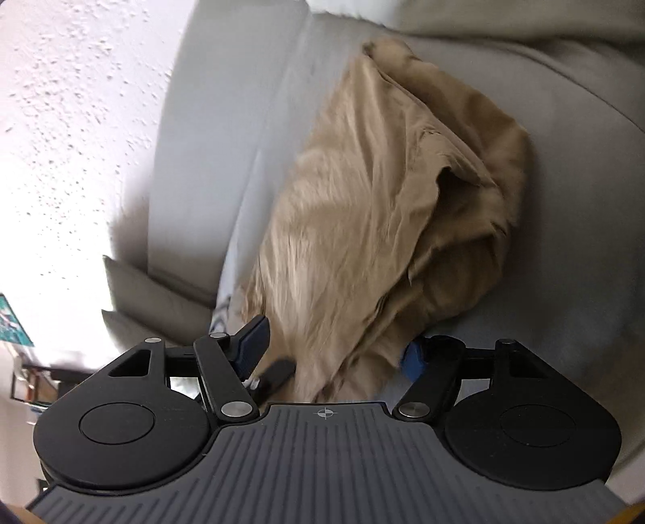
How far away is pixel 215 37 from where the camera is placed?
1.387 ft

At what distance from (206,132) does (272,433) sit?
0.681m

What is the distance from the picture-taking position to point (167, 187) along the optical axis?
0.695 m

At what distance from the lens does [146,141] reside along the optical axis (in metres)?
0.661

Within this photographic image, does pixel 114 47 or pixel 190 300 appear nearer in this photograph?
pixel 114 47

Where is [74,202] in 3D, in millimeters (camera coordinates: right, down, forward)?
(-821, -184, 703)

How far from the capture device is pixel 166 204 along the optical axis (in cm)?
73.5

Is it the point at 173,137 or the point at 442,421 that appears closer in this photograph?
the point at 442,421

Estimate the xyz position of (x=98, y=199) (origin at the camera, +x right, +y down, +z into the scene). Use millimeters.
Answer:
(-724, -188, 731)

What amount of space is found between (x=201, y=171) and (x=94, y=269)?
0.712 metres

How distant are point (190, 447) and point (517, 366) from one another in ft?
0.287

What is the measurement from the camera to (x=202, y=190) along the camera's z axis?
0.703 metres

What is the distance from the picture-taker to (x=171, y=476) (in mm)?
38

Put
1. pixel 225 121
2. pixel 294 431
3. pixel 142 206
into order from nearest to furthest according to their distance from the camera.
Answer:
pixel 294 431
pixel 225 121
pixel 142 206

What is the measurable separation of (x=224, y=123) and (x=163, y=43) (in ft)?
0.913

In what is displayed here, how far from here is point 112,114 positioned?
1.860 feet

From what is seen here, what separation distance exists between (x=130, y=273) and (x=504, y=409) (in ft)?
3.694

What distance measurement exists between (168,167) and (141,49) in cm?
32.2

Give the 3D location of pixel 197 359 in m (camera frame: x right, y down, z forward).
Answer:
(-0.038, 0.029, 0.078)

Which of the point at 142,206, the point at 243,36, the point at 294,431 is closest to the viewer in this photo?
the point at 294,431

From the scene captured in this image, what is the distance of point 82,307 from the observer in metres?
1.060

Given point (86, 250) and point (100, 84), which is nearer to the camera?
point (100, 84)

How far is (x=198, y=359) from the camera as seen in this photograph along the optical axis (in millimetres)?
78
